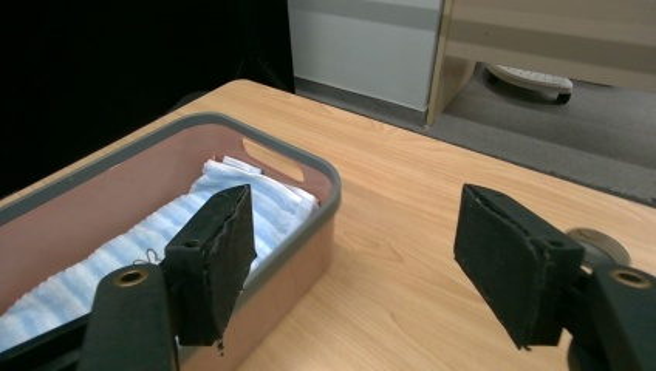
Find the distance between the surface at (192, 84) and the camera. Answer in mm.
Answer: It's about 1447 mm away.
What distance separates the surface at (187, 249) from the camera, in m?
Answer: Its depth is about 0.066 m.
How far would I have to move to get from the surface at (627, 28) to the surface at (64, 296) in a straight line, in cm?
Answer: Roughly 136.5 cm in a straight line.
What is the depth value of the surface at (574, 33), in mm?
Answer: 1020 mm from the camera.
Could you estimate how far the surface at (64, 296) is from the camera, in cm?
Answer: I'd say 25.4 cm.
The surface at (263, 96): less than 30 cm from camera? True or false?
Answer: false
